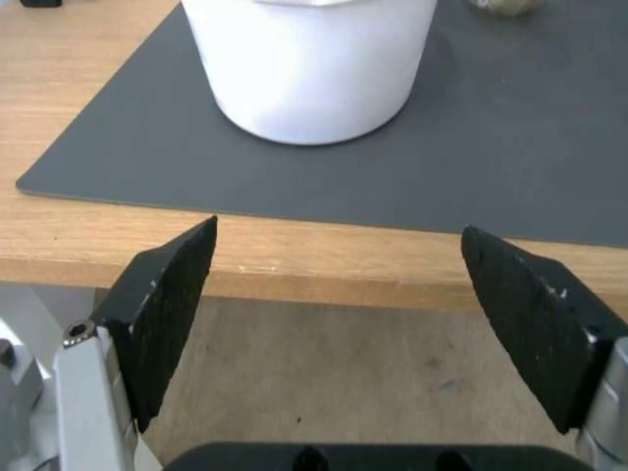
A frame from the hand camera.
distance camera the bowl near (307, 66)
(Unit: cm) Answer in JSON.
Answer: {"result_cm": 20.3}
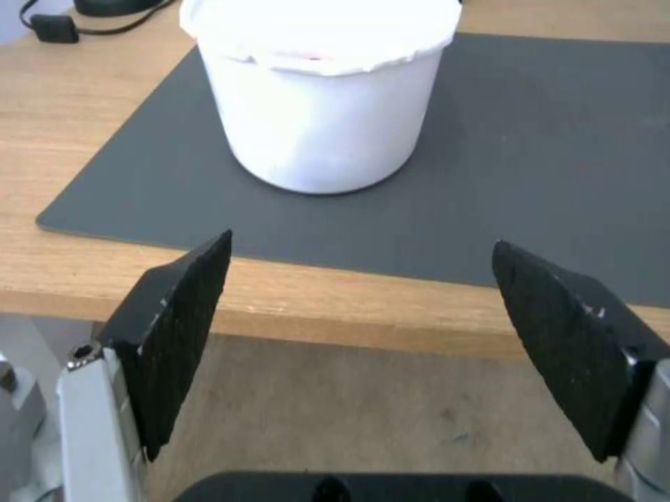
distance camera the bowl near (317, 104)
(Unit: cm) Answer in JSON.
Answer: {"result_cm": 23.0}
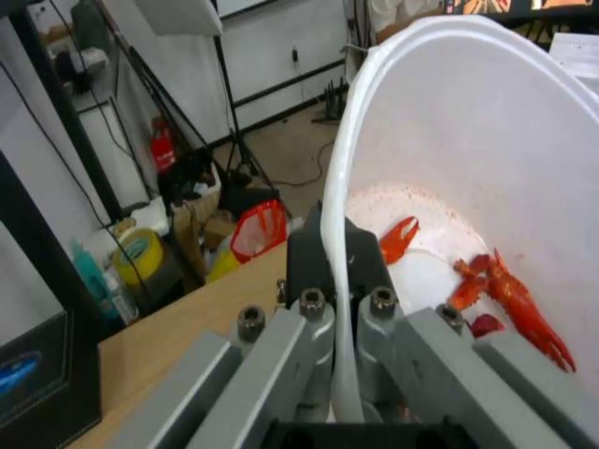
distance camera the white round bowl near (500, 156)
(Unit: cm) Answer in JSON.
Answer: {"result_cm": 21.2}
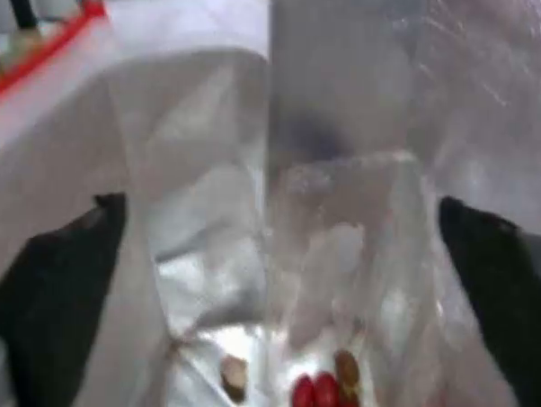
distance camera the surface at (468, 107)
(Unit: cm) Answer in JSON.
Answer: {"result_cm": 29.3}
